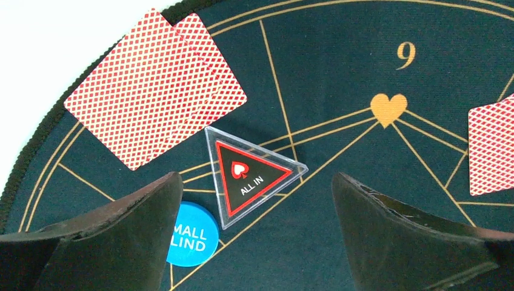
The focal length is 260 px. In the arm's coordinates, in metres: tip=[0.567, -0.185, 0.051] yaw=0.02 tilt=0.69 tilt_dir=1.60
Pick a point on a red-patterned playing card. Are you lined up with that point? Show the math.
Red-patterned playing card: pixel (490, 117)
Spot straight below the gripper: (255, 165)
Gap right in the image ~ 0.153 m
Gap up in the image ~ 0.031 m
Image right, in the arm's axes = (cos(yaw), sin(yaw)) = (cos(0.02), sin(0.02)) = (1.000, 0.020)
Image up, in the arm's axes = (-sin(yaw), cos(yaw)) = (-0.020, 1.000)
Move = gap right * image right + gap up * image up = 0.153 * (1.000, 0.020) + 0.031 * (-0.020, 1.000) = (0.152, 0.034) m
New position = tip + move = (0.567, -0.185) + (0.152, 0.034) = (0.719, -0.151) m
Distance to move = sqrt(0.152**2 + 0.034**2) = 0.156 m
Lined up (within 0.02 m)? 0.156 >= 0.02, so no
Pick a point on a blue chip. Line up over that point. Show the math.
Blue chip: pixel (193, 245)
Spot straight below the gripper: (255, 165)
Gap right in the image ~ -0.045 m
Gap up in the image ~ -0.061 m
Image right, in the arm's axes = (cos(yaw), sin(yaw)) = (cos(0.02), sin(0.02)) = (1.000, 0.020)
Image up, in the arm's axes = (-sin(yaw), cos(yaw)) = (-0.020, 1.000)
Move = gap right * image right + gap up * image up = -0.045 * (1.000, 0.020) + (-0.061) * (-0.020, 1.000) = (-0.044, -0.062) m
New position = tip + move = (0.567, -0.185) + (-0.044, -0.062) = (0.523, -0.247) m
Distance to move = sqrt((-0.044)**2 + (-0.062)**2) = 0.076 m
Already lined up (within 0.02 m)? 0.076 >= 0.02, so no
